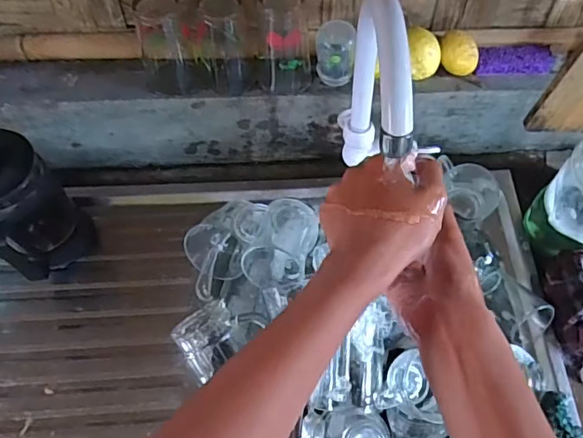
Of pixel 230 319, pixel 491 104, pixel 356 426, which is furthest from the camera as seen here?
pixel 491 104

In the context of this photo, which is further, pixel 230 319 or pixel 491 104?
pixel 491 104

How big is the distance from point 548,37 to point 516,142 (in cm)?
14.1

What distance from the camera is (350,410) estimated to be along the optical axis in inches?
19.83

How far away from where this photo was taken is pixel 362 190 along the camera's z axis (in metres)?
0.39

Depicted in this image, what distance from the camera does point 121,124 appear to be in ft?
2.12

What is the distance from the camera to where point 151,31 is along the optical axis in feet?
1.84

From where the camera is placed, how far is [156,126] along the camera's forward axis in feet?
2.13

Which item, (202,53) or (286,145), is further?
(286,145)

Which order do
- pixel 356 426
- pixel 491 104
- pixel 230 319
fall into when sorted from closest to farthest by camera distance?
1. pixel 356 426
2. pixel 230 319
3. pixel 491 104

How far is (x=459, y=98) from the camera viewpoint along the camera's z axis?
61.8 centimetres

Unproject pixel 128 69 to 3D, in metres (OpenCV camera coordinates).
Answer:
(-0.201, -0.185, 0.643)

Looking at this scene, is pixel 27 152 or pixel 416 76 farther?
pixel 416 76

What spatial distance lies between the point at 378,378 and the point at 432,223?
222 mm

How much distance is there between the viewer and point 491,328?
346 mm

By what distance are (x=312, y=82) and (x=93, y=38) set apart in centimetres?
27.1

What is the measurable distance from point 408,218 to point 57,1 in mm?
489

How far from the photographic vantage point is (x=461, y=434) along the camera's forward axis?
330mm

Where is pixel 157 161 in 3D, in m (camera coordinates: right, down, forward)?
(-0.183, -0.078, 0.705)

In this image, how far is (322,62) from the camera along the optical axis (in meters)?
0.61

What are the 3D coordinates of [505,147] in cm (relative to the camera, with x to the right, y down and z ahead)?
(30.8, -10.3, 70.2)

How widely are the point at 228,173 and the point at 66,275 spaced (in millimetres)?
247

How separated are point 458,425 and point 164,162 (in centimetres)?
52.1
